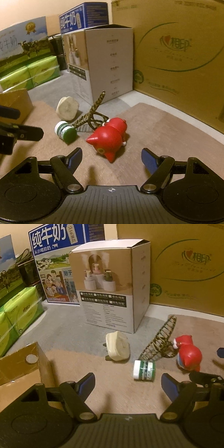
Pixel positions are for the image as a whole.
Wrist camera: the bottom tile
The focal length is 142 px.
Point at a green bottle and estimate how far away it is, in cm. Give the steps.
Pixel: (144, 370)
Opposite edges: (133, 369), (155, 371)
Span in pixels = sqrt((155 - 133)^2 + (371 - 369)^2) = 22 px
Real span ≈ 3.4 cm
Distance from the camera = focal length * real span / span in pixels = 142 * 3.4 / 22 = 21.9 cm
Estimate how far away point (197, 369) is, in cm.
22.4
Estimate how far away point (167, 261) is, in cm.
29.6
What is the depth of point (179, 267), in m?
0.298
